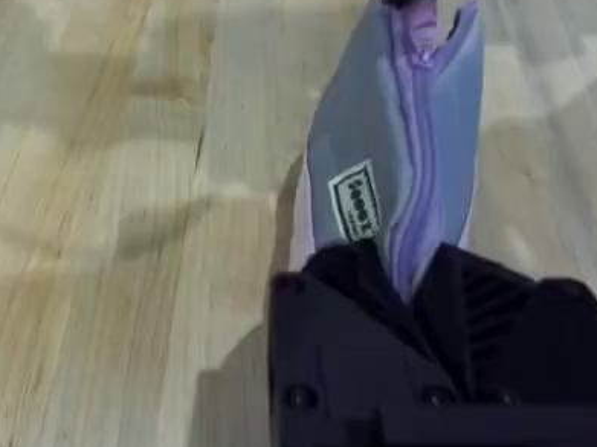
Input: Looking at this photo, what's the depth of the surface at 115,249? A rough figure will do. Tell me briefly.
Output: It's 11 inches away.
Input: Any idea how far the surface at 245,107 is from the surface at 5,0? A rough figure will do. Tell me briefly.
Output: The distance is about 7 inches.
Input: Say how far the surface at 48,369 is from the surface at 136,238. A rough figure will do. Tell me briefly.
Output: They're about 3 inches apart.
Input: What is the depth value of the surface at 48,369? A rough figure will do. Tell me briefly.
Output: 9 inches, roughly.
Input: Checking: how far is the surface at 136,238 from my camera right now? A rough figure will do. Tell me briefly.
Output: I'd say 11 inches.
